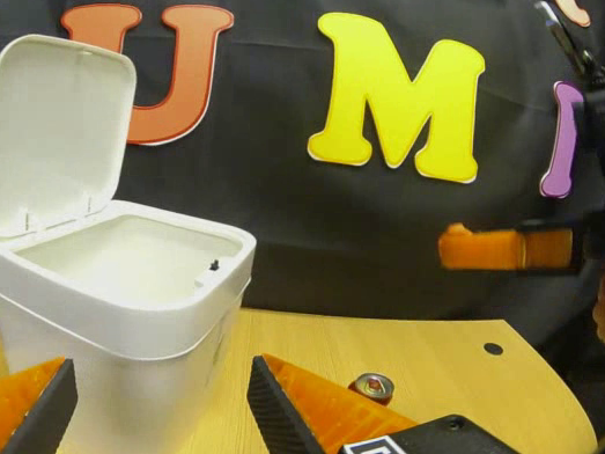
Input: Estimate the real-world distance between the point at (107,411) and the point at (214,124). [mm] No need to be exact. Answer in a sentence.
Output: As the crow flies, the point at (107,411) to the point at (214,124) is 505 millimetres.
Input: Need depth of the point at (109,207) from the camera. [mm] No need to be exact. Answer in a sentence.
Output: From the lens, the point at (109,207) is about 364 millimetres away.
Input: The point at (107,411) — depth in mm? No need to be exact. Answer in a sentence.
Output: The distance between the lens and the point at (107,411) is 217 millimetres.
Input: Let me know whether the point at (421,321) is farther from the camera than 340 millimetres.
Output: yep
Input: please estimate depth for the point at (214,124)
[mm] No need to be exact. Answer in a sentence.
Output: Relative to the camera, the point at (214,124) sits at a depth of 576 millimetres.
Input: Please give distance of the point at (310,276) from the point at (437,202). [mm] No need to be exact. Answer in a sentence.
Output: The straight-line distance between the point at (310,276) and the point at (437,202) is 286 millimetres.
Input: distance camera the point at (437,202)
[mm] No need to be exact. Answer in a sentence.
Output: Seen from the camera, the point at (437,202) lies at a depth of 663 millimetres.
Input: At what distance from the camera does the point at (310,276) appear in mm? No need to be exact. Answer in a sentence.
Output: The point at (310,276) is at a depth of 696 millimetres.
